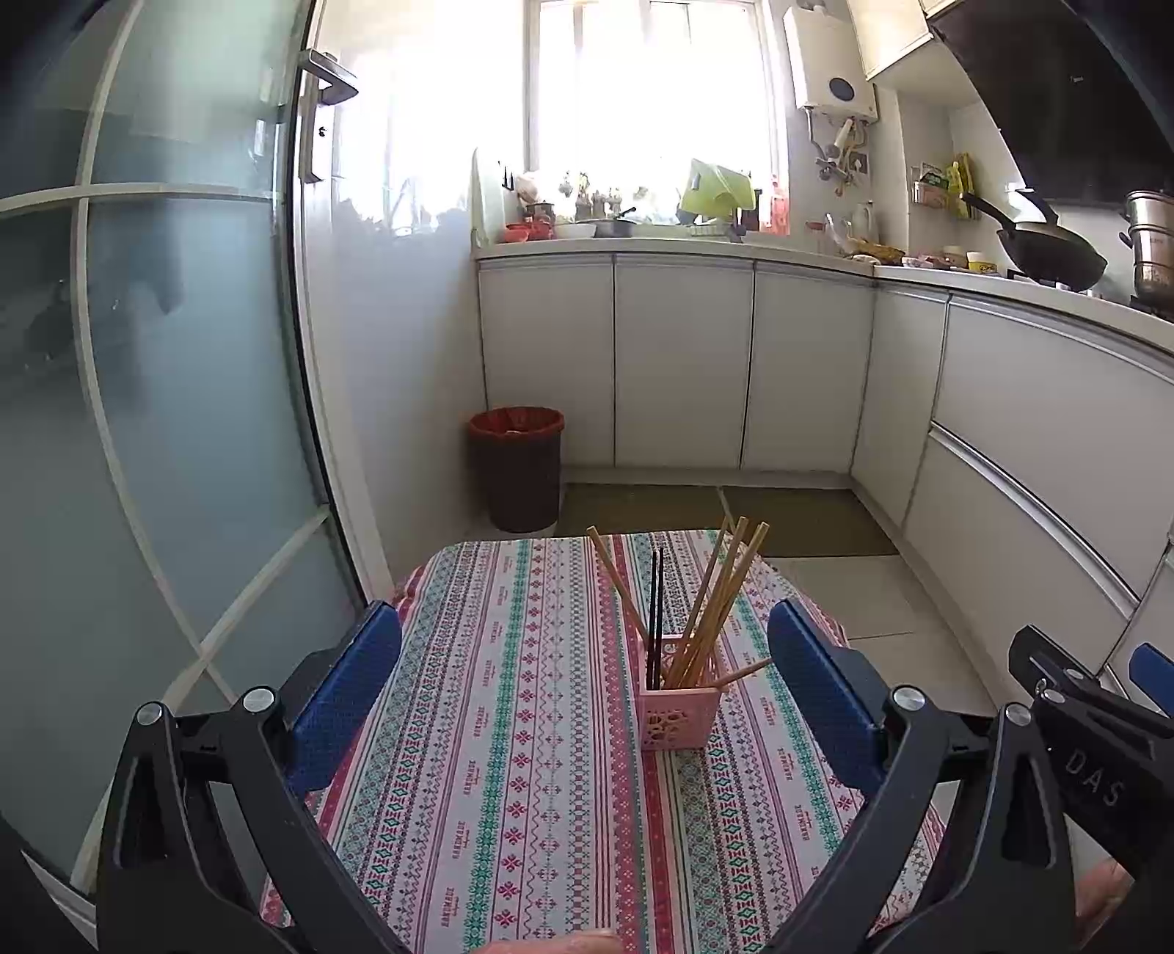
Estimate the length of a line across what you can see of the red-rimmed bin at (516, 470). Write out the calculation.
Real size ≈ 24.1 cm
Edges: (474, 470), (561, 470)
Size in the image = 561 - 474 = 87 px
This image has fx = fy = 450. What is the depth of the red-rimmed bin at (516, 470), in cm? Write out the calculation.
Distance from the camera = focal length · real size / size in the image = 450 · 24.1 / 87 = 124.7 cm
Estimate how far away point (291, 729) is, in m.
0.059
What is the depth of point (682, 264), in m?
1.147
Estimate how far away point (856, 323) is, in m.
1.142
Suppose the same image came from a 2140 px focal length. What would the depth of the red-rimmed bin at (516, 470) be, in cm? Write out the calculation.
Distance from the camera = focal length · real size / size in the image = 2140 · 24.1 / 87 = 592.8 cm
